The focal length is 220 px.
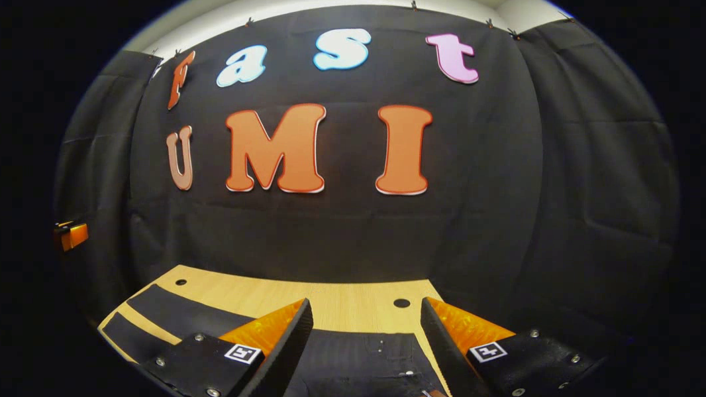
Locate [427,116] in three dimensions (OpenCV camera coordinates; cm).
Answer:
(22.6, -28.8, 57.8)

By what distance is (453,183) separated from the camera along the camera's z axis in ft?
2.11

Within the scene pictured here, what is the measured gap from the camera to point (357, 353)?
1.228ft

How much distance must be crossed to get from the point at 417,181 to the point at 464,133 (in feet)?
0.81

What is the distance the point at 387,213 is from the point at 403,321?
0.39 m

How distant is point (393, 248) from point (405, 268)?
0.12 meters

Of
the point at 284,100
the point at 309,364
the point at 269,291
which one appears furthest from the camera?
the point at 269,291

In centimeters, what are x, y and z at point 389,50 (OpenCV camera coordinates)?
(11.2, -56.5, 53.4)

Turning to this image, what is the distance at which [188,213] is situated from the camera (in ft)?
2.25

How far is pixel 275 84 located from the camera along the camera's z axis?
568mm

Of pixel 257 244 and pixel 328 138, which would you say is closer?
pixel 328 138

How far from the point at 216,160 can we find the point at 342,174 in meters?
0.46

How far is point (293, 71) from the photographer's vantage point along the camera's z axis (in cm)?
55.9

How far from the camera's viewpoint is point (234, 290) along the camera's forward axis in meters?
0.62

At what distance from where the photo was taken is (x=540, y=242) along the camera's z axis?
1.764 feet

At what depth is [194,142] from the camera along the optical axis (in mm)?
611

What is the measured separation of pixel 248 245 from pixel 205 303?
12.26 inches

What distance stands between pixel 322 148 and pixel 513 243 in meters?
0.81

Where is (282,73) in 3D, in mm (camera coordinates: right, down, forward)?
(-240, -475, 562)

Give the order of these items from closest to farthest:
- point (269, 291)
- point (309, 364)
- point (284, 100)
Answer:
point (309, 364) < point (284, 100) < point (269, 291)

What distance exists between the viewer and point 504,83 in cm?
52.2

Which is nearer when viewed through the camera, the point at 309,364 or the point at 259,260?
the point at 309,364

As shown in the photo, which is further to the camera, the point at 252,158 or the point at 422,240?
the point at 422,240
